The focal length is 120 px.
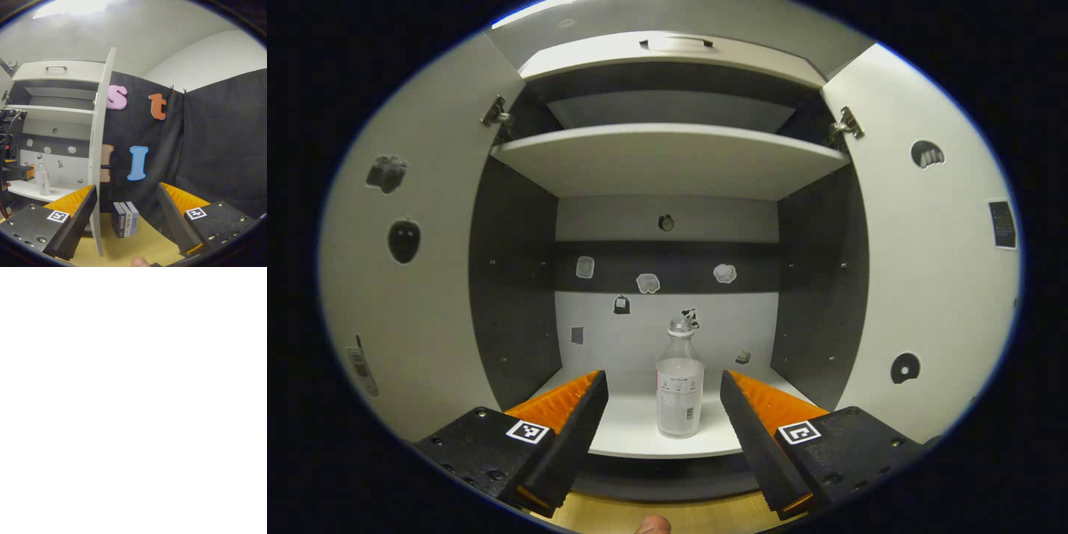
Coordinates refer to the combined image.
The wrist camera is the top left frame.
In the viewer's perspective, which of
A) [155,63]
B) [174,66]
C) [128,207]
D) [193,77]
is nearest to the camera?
[128,207]

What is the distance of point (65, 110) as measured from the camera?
0.474 meters

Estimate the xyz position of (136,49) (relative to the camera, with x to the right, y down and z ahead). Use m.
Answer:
(0.097, -1.764, 1.687)

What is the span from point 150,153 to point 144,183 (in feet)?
0.974

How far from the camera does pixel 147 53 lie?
71.22 inches

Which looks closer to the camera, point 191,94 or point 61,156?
point 61,156

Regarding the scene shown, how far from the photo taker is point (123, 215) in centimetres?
45.4

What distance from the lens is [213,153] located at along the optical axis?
728mm

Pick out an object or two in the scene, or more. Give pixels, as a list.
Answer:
- tabletop (142, 241)

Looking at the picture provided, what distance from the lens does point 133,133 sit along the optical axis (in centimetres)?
93.2

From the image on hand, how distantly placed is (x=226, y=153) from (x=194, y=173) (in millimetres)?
314

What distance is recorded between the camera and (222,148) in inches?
26.60

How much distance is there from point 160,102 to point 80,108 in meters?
0.695

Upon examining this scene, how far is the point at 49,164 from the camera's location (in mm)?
654

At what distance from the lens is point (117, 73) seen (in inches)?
38.75

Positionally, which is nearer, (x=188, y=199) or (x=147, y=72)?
(x=188, y=199)

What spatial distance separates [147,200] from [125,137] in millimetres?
675

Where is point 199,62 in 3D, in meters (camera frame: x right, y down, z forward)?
(0.937, -1.109, 1.186)
